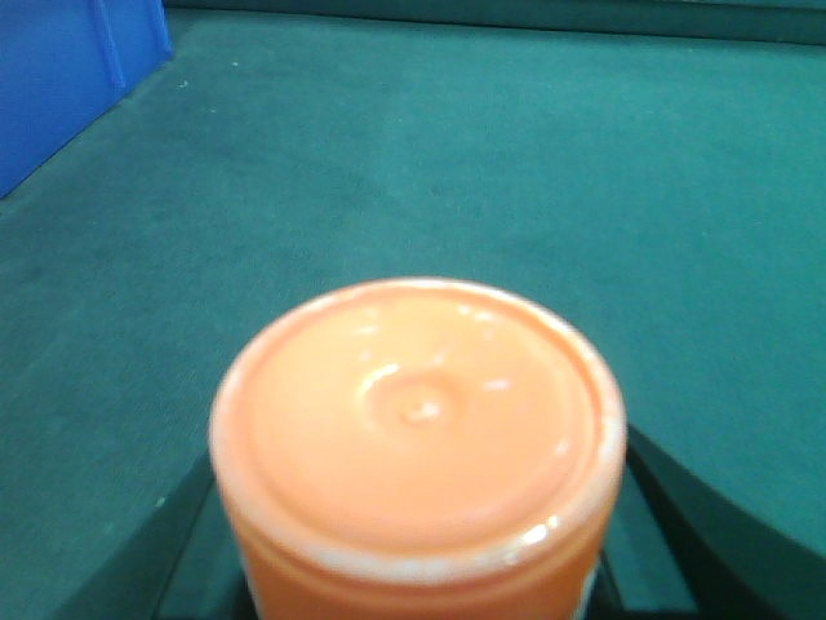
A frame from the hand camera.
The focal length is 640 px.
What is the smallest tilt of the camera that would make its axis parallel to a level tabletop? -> Approx. 42°.
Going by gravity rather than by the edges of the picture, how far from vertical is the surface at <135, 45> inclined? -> Approx. 7°.
